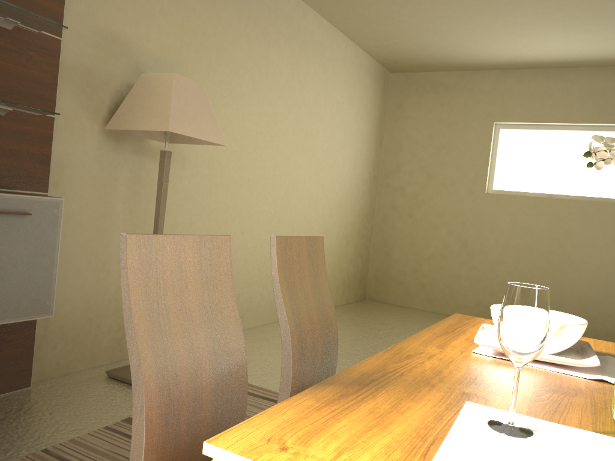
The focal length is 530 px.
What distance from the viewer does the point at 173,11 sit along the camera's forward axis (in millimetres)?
3492

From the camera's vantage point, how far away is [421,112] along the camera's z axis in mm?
6752

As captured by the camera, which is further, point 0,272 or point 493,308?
point 0,272

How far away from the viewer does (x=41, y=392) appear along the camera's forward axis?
2.80 metres

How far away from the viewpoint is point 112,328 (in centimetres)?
335

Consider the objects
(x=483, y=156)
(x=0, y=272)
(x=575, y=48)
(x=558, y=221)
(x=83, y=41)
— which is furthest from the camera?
(x=483, y=156)

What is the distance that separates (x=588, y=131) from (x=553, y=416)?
5.89 metres

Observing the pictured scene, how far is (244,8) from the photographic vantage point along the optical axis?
4.14m

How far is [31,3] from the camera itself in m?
2.61

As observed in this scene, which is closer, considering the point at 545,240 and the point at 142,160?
the point at 142,160

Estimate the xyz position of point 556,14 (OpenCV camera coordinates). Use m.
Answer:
(2.13, -1.85, 4.56)

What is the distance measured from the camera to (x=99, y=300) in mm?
3237

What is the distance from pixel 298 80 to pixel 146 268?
162 inches

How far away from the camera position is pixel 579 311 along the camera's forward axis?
19.2 ft

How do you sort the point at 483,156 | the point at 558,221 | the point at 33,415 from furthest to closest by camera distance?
the point at 483,156 > the point at 558,221 > the point at 33,415

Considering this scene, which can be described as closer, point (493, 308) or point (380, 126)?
point (493, 308)

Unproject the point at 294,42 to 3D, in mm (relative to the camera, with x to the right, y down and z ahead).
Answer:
(-117, -1706, 4827)

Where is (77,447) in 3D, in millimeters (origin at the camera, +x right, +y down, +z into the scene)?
(-971, 917, 2251)

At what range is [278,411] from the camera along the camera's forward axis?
0.83 meters

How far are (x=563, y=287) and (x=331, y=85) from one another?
3.40 m

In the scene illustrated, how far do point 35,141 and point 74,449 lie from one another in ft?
4.96

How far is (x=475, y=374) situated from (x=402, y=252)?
575cm

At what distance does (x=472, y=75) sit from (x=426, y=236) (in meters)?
2.03
